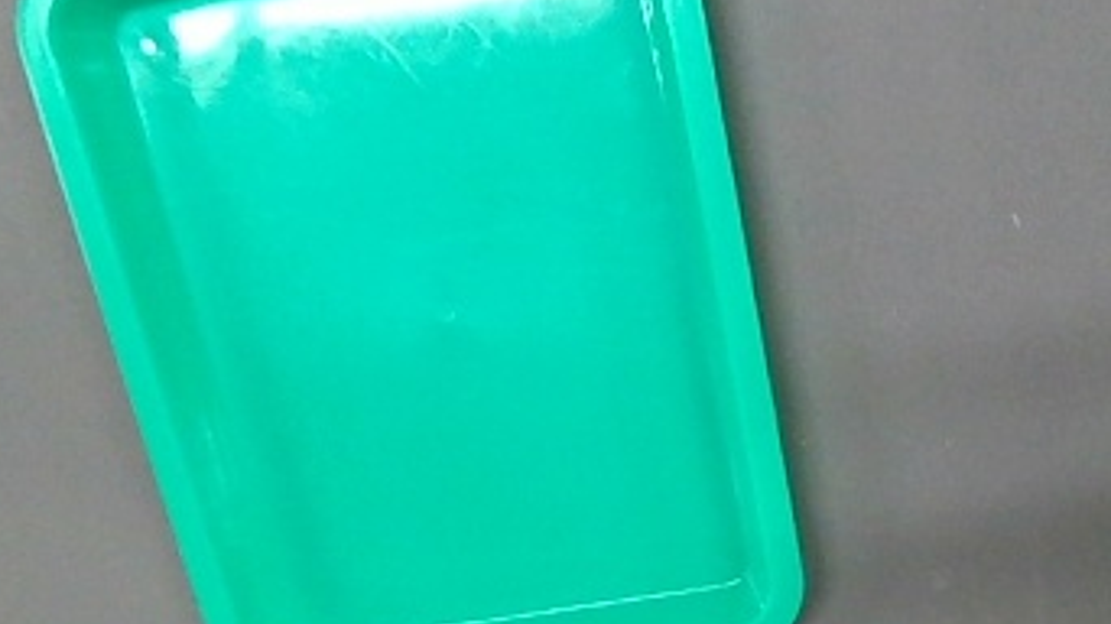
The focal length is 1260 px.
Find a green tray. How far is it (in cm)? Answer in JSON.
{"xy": [391, 144], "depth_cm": 51.8}
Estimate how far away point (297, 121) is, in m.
0.517
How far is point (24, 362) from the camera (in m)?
0.554
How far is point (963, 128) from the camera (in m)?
0.503
